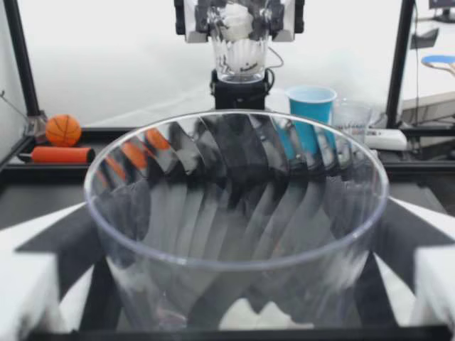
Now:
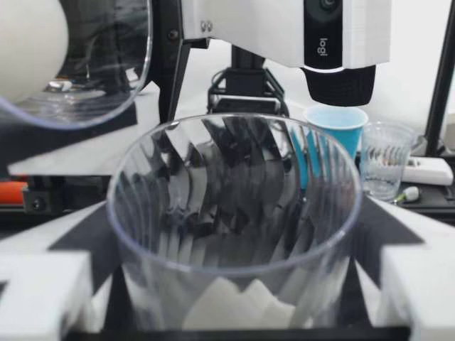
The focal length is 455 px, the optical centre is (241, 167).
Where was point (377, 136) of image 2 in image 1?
[344, 110]
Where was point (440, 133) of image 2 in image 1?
[397, 110]
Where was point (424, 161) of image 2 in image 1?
[384, 132]
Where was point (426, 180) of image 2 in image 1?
[385, 146]
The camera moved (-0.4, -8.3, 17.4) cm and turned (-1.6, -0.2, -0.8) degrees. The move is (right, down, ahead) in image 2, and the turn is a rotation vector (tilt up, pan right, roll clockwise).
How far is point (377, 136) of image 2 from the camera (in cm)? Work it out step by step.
Same point in image 1: (344, 110)
Lens distortion: small
Without the rotation = (344, 110) rotated by (1.6, 0.2, 0.8) degrees = (347, 98)
Shift in y = 98 - 136 = -38 px
Pixels from centre = 98 - 167 = -69 px
Depth = (focal length · move down - pixels from centre · move ahead) / shift = (455 · (-8.3) - (-69) · 17.4) / (-38) = (-3776.5 - (-1200.6)) / (-38) = -2575.9 / (-38) = 67.8 cm
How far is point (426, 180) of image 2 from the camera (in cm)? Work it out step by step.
Same point in image 1: (385, 146)
Lens distortion: small
Without the rotation = (385, 146) rotated by (1.6, 0.2, 0.8) degrees = (387, 135)
Shift in y = 135 - 180 = -45 px
Pixels from centre = 135 - 167 = -32 px
Depth = (focal length · move down - pixels from centre · move ahead) / shift = (455 · (-8.3) - (-32) · 17.4) / (-45) = (-3776.5 - (-556.8)) / (-45) = -3219.7 / (-45) = 71.5 cm
